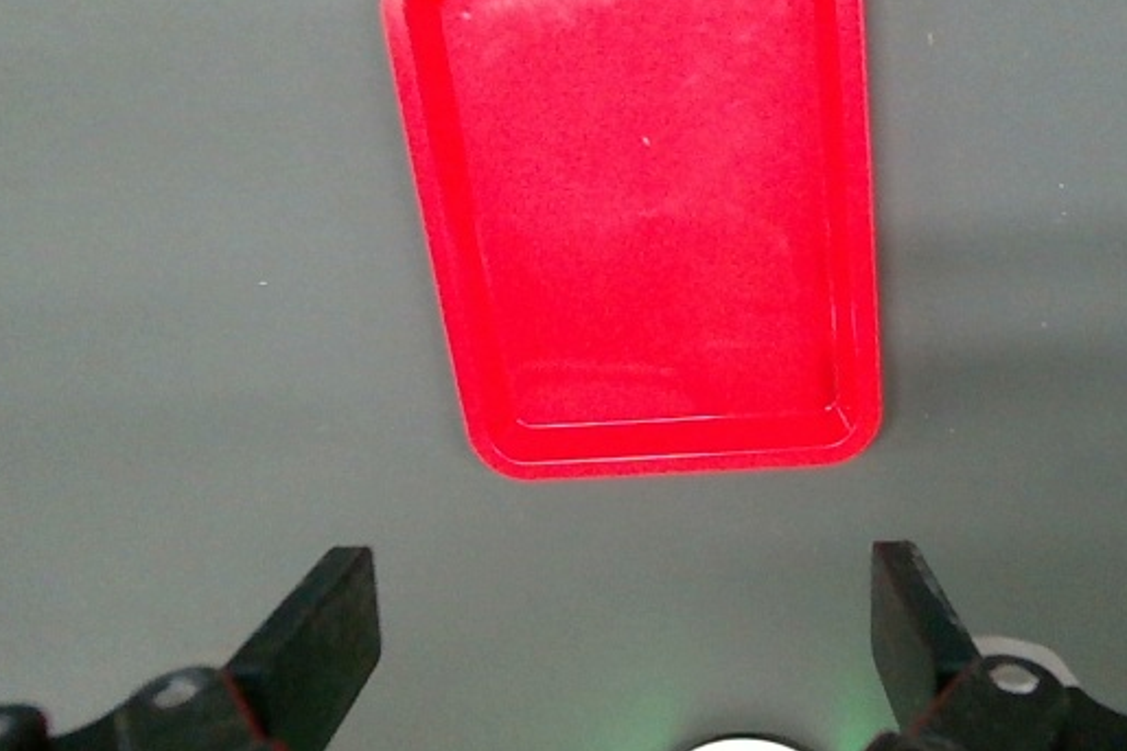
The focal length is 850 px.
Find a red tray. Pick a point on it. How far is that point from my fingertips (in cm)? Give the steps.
Where the fingertips would meet: at (627, 599), depth ≈ 16.4 cm
Red tray: at (633, 95), depth ≈ 50.1 cm
Ahead = object depth − fingertip depth = 50.1 − 16.4 = 33.7 cm
Right of the fingertips ≈ -1.8 cm
Down from the fingertips ≈ -17.1 cm
Total distance = √(ahead² + right² + down²) = √(33.7² + (-1.8)² + (-17.1)²) = 37.8 cm
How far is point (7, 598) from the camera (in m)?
0.664
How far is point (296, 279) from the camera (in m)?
0.559
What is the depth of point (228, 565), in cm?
63.5
